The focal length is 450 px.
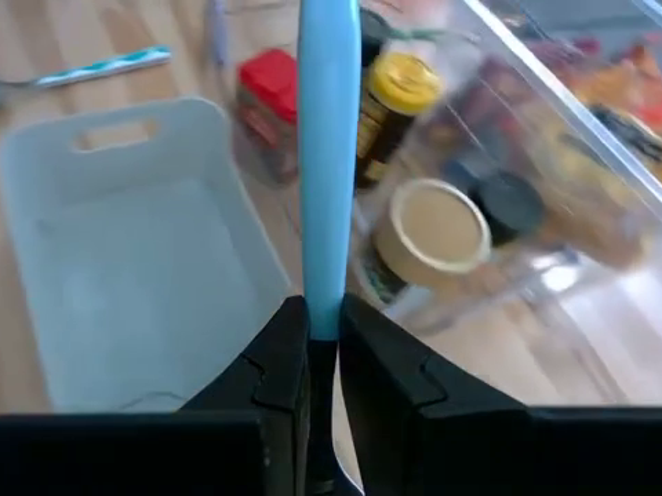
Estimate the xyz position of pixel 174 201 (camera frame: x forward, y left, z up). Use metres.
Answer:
(0.343, 0.122, 0.036)

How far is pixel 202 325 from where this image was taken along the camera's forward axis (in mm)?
306

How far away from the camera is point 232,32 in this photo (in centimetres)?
46.2

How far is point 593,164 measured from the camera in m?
0.324

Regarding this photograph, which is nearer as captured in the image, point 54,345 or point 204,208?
point 54,345

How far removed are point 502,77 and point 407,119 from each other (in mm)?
90

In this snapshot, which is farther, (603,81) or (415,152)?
(415,152)

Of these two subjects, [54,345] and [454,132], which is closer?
[54,345]

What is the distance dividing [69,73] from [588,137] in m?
0.397

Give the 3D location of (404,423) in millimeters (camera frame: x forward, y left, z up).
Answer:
(70, -11, -27)

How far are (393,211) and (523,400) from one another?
19.9 cm

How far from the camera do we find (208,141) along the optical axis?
1.055 feet

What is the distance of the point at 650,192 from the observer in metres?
0.268

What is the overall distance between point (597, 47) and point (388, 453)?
44.5cm

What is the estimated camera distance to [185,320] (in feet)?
1.000

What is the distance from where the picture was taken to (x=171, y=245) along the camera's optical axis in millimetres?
326

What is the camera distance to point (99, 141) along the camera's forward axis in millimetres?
354
